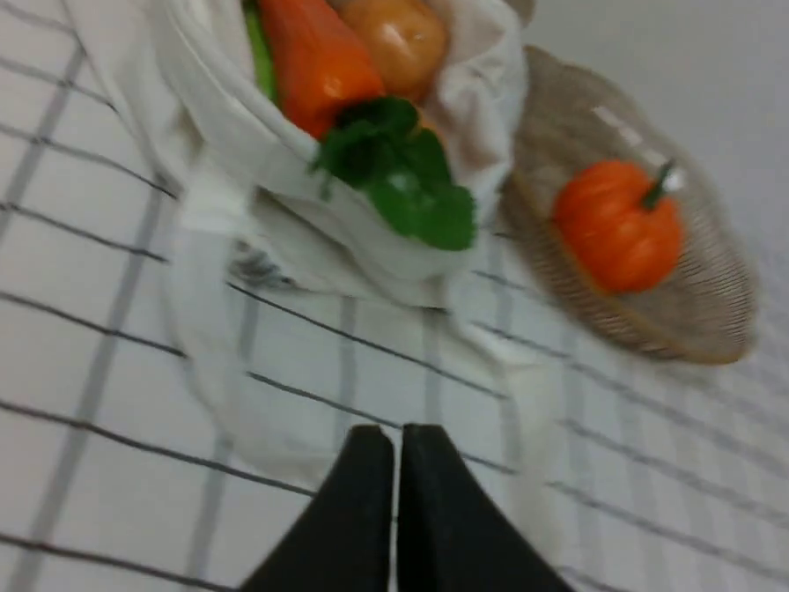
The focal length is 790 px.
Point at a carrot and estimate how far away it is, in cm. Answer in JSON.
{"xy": [328, 77], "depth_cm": 27.8}
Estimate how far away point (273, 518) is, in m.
0.262
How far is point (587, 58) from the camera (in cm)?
60.4
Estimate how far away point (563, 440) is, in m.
0.388
